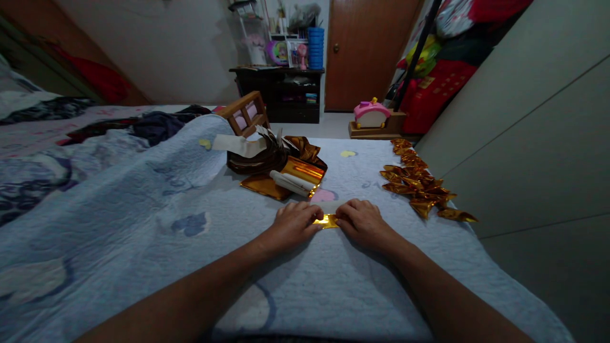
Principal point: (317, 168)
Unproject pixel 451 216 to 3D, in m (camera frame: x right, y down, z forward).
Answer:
(0.295, 0.140, 0.326)

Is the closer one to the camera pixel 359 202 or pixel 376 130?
pixel 359 202

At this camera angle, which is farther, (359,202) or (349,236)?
(359,202)

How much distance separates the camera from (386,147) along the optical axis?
0.56 meters

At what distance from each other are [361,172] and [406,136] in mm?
932

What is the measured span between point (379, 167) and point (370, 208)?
209 millimetres

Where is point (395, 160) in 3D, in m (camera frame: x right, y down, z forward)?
(0.258, -0.040, 0.493)

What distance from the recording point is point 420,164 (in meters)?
0.45

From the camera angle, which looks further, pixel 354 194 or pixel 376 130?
pixel 376 130

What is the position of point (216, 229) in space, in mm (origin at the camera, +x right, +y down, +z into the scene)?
(-206, 164, 302)

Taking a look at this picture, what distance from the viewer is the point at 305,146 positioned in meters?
0.47

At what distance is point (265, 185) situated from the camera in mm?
399

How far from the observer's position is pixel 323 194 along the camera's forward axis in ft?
1.23

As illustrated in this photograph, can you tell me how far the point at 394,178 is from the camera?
40.4 centimetres

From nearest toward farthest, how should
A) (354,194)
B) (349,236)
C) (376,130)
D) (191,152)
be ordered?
1. (349,236)
2. (354,194)
3. (191,152)
4. (376,130)

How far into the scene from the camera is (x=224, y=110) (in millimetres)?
640

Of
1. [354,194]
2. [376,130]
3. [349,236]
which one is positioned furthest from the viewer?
[376,130]

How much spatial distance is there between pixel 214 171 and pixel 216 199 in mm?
215

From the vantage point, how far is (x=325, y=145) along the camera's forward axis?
0.57 meters

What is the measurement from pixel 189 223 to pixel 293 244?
242 millimetres

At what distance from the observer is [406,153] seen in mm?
512

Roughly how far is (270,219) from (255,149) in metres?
0.26

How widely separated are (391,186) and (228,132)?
0.68 metres
